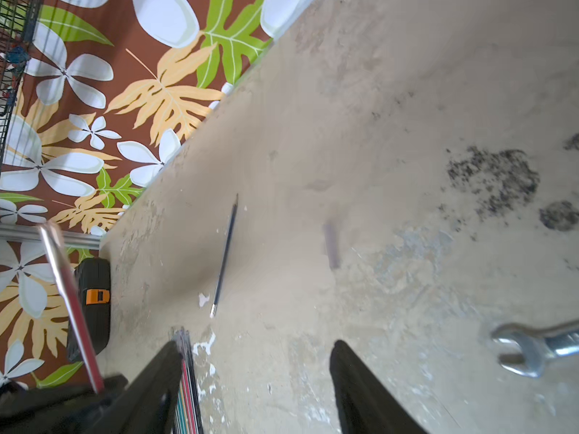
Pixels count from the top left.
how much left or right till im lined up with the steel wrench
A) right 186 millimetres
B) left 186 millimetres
A
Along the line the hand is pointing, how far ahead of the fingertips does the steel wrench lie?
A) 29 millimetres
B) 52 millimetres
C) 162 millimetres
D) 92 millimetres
B
